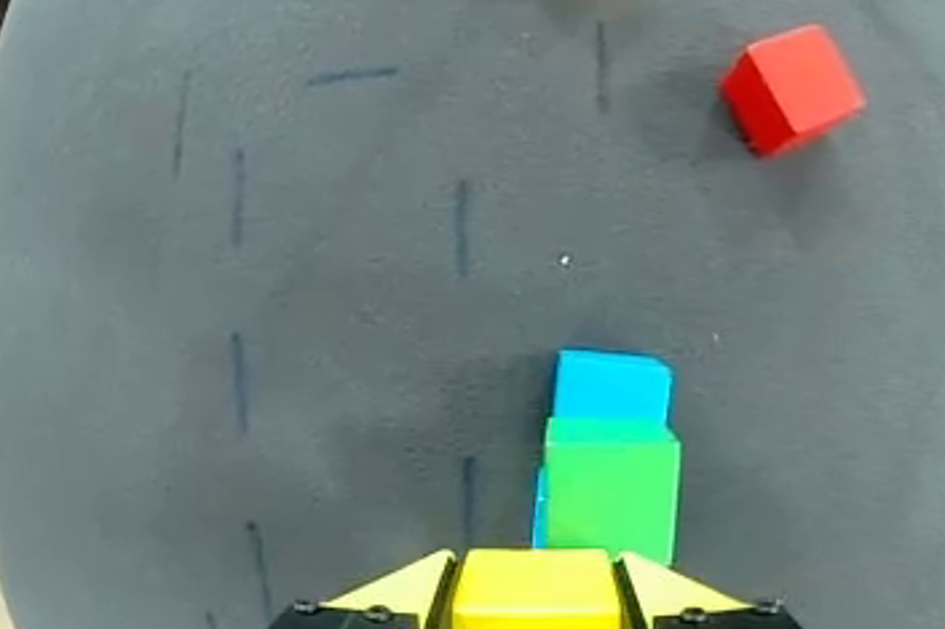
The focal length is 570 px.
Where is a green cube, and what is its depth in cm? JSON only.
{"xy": [611, 469], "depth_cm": 11.9}
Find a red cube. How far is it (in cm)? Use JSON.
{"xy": [791, 86], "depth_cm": 13.9}
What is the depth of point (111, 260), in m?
0.182
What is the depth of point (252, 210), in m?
0.179
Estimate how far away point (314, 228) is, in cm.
17.8
